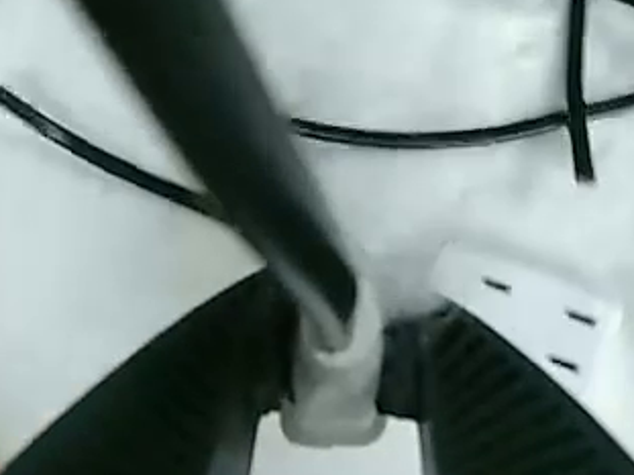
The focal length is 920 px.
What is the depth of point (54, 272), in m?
0.270
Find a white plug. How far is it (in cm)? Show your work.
Position in the image: (557, 321)
Edges: (441, 255), (596, 349)
Span in pixels = √((596 − 441)² + (349 − 255)²) = 181 px
True span ≈ 4.8 cm
Distance = focal length × true span ÷ span in pixels = 920 × 4.8 ÷ 181 = 24.4 cm
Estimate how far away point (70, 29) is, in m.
0.305
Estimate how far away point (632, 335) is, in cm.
24.4
